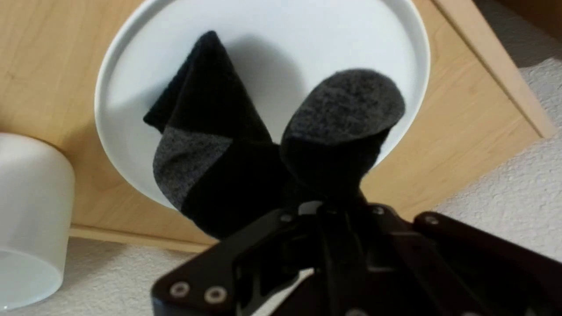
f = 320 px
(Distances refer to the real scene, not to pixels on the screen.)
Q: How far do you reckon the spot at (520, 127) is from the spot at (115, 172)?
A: 44.2 centimetres
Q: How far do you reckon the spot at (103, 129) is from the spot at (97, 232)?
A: 16.2 centimetres
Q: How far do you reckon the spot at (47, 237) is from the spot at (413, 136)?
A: 33.2 centimetres
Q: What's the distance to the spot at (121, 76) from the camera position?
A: 21.7 centimetres
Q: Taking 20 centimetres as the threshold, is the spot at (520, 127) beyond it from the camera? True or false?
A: true
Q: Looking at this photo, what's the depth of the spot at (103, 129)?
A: 23.9 centimetres
